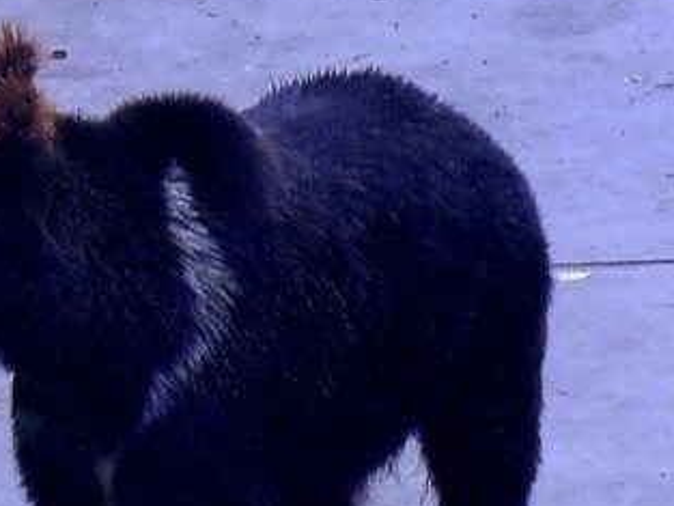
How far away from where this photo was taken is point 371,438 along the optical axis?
8746 mm

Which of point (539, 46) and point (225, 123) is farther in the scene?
point (539, 46)

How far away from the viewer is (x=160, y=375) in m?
8.04

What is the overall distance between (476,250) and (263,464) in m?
0.77

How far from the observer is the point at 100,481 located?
8.17 metres

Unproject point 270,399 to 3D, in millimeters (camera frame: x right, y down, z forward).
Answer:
(-109, 240, 8297)

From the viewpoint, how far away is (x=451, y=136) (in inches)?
357

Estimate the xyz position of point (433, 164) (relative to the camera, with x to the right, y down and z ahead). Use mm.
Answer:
(170, -155, 8908)

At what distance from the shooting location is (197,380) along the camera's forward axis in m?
8.08

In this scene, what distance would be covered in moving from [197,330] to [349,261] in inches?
18.9

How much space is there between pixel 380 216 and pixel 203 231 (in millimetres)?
515

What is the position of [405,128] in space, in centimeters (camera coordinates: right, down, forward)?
(12, -22, 898)

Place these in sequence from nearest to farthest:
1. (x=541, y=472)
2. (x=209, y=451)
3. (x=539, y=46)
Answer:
(x=209, y=451)
(x=541, y=472)
(x=539, y=46)

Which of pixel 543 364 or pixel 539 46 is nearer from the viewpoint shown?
pixel 543 364

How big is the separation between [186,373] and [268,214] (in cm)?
40

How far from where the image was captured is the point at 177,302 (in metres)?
8.08

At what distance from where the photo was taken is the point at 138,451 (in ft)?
26.3

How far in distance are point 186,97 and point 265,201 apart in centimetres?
24

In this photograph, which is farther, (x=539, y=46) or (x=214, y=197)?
(x=539, y=46)

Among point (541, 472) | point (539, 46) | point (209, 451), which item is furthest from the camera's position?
point (539, 46)

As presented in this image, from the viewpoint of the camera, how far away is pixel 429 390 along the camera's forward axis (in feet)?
29.3

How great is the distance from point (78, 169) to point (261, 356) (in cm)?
44

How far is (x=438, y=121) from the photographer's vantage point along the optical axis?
9.10 meters
